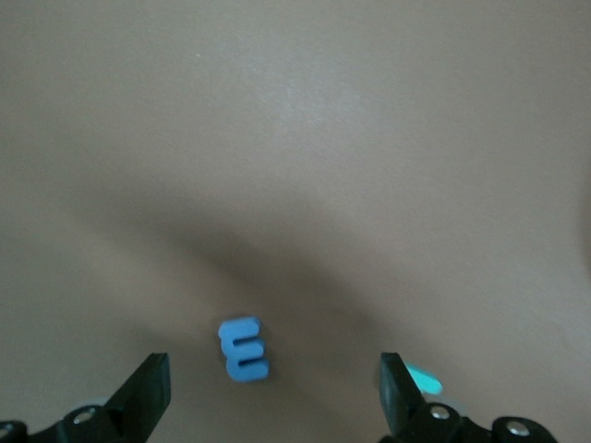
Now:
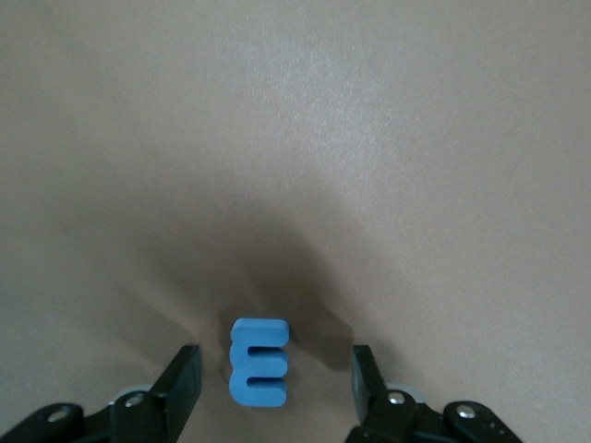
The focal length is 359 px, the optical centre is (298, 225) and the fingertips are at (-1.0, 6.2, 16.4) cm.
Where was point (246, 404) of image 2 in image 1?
[240, 379]
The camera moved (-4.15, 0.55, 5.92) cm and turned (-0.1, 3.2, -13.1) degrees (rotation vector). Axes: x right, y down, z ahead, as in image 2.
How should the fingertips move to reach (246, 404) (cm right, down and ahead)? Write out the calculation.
Same point in image 1: (240, 379)
Lens distortion: small
With the camera's turn undone = (240, 379) rotated by (0.1, -3.2, 13.1) degrees = (186, 361)
Disparity in x = 186 - 246 = -60 px
Pixels from centre = 186 - 298 = -112 px
Depth = (focal length · move right - pixels from centre · move ahead) / disparity = (359 · (-4.15) - (-112) · 5.92) / (-60) = (-1489.85 - (-663.04)) / (-60) = -826.81 / (-60) = 13.8 cm
Right of the camera = (x - centre x) · depth / focal length = (246 - 298) · 13.8 / 359 = -2.0 cm
Down from the camera = (y - centre y) · depth / focal length = (404 - 225) · 13.8 / 359 = 6.9 cm
Offset = (right, down, depth) - fingertips = (-2.0, 6.9, 13.8) - (-1.0, 6.2, 16.4) = (-1.0, 0.7, -2.6) cm
Is that point where the fingertips would close? maybe
